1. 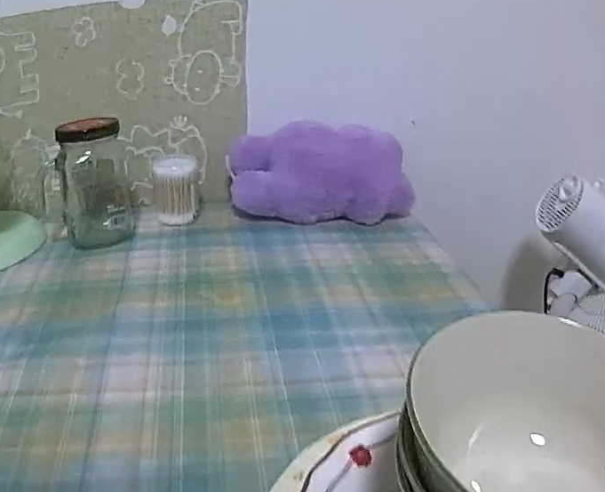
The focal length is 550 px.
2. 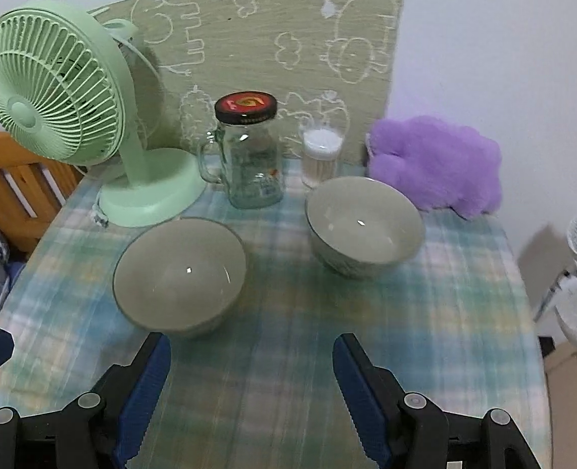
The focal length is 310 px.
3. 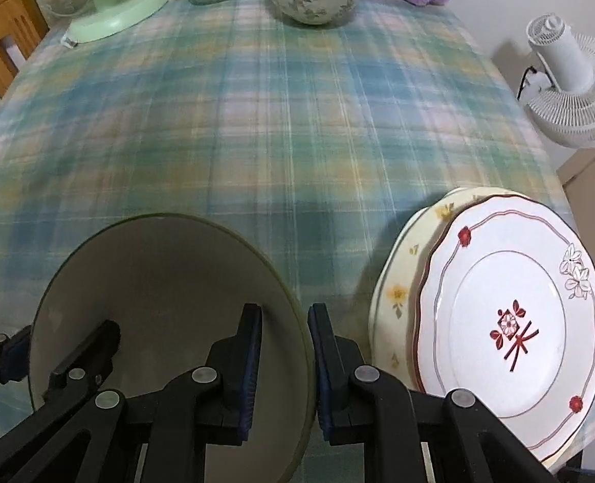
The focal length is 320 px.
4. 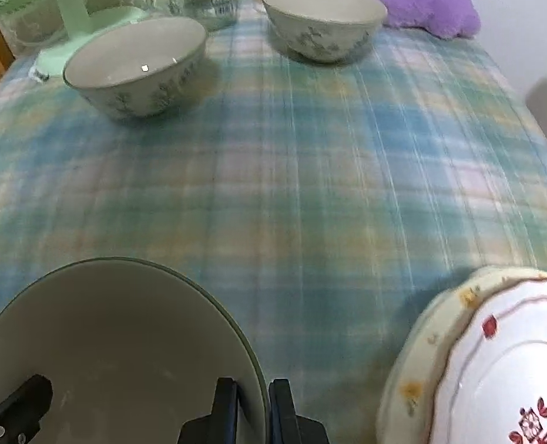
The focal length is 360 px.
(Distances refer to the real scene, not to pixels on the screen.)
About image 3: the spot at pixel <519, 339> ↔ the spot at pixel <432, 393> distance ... 3.5in.
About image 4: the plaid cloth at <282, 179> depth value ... 10.6in.
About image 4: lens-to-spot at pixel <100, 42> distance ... 11.4in.
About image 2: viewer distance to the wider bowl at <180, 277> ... 12.1in.
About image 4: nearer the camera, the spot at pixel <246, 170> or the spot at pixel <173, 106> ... The spot at pixel <246, 170>.
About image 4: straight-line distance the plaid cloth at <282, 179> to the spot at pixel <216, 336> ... 6.7in.
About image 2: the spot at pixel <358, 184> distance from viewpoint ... 13.9in.
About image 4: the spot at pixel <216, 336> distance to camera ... 4.6in.
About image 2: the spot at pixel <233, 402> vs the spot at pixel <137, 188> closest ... The spot at pixel <233, 402>.
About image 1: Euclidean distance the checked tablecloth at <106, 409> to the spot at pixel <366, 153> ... 17.8in.
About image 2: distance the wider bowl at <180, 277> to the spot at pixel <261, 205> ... 6.0in.
